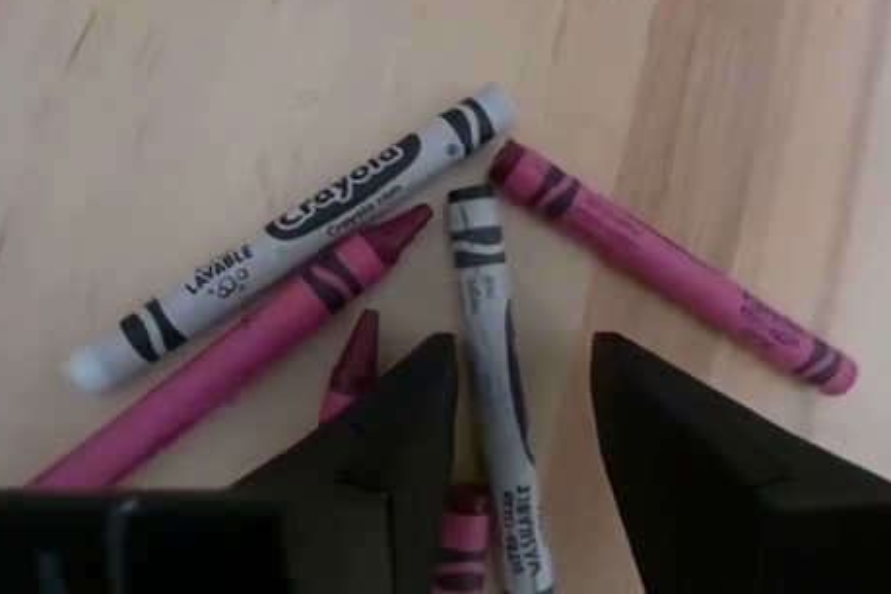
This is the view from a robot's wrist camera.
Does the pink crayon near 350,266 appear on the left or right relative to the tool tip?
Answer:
left
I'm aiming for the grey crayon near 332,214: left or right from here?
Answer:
left
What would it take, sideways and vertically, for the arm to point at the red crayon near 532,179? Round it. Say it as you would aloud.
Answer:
right: zero inches, then up: one inch
